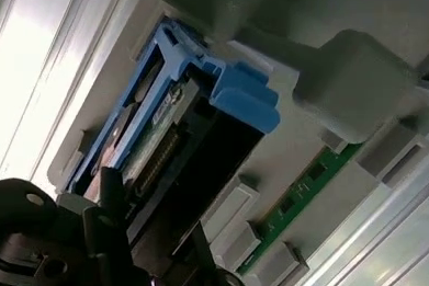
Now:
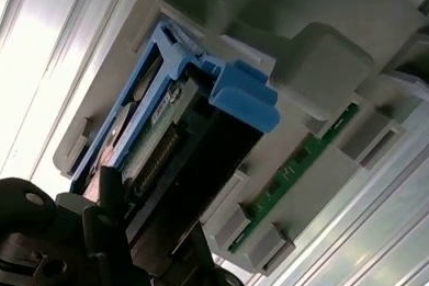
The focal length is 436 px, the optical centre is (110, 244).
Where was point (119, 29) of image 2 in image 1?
[118, 33]
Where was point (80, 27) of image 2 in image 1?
[78, 28]
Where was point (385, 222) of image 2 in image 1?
[406, 241]
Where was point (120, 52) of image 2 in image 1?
[120, 58]
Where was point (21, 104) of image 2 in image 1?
[12, 114]
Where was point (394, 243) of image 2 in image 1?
[415, 262]
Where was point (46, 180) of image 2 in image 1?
hidden
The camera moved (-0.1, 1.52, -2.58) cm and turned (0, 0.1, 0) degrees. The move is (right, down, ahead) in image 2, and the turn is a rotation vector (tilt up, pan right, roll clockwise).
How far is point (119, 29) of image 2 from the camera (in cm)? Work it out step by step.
In image 1: (118, 33)
Lens distortion: small
Without the rotation = (118, 33) rotated by (0, -0.1, 0) degrees = (117, 33)
Disparity in y = 33 - 29 = 4 px, too small to triangulate
Estimated depth ~ 29.5 cm
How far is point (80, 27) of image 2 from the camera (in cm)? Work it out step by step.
In image 1: (78, 28)
Lens distortion: small
Without the rotation = (78, 28) rotated by (0, -0.1, 0) degrees = (77, 28)
Disparity in x = 77 - 80 = -3 px, too small to triangulate
Estimated depth ~ 29.6 cm
